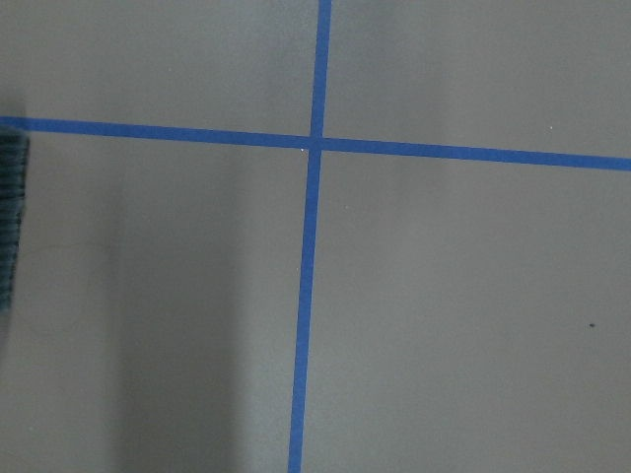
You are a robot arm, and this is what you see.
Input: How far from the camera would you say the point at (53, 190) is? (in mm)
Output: 350
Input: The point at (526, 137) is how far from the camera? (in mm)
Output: 361
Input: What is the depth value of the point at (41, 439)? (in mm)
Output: 349
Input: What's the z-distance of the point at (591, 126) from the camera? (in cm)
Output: 36.3
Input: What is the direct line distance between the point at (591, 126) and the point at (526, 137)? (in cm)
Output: 5.3
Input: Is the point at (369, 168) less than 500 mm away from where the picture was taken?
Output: yes
